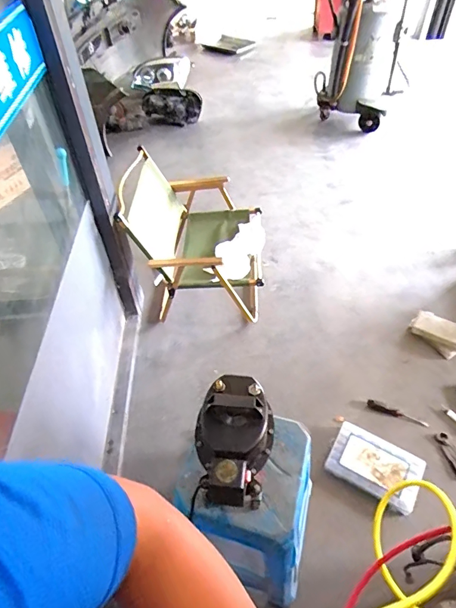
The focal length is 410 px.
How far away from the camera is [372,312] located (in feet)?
6.09

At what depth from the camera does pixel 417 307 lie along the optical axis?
189.9cm

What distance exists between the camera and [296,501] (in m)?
0.88

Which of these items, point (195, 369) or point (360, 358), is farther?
point (360, 358)

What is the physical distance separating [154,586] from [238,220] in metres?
1.75

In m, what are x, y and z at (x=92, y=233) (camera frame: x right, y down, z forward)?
(-0.486, -0.254, 1.464)

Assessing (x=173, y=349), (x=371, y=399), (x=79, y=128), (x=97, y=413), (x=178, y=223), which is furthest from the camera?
(x=178, y=223)

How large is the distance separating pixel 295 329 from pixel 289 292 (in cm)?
20.4

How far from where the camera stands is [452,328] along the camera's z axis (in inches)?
68.37

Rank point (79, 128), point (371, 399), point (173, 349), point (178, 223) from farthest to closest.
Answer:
point (178, 223) > point (173, 349) > point (371, 399) > point (79, 128)

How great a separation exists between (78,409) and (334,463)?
852mm

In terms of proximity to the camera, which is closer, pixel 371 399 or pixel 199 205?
pixel 371 399

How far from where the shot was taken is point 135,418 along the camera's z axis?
153.2 cm

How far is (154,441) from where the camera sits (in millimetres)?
1513

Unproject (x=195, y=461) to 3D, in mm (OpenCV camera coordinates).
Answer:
(-75, 362, 962)

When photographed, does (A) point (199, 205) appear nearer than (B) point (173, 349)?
No

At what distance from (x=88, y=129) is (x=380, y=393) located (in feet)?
4.60

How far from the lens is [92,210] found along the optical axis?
1421mm

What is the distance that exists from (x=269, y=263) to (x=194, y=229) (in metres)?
0.43

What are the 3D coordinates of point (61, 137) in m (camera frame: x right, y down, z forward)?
(-0.543, -0.540, 1.314)

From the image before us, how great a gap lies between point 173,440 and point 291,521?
750 mm

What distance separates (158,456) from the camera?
1517mm

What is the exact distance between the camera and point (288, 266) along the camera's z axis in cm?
214.8
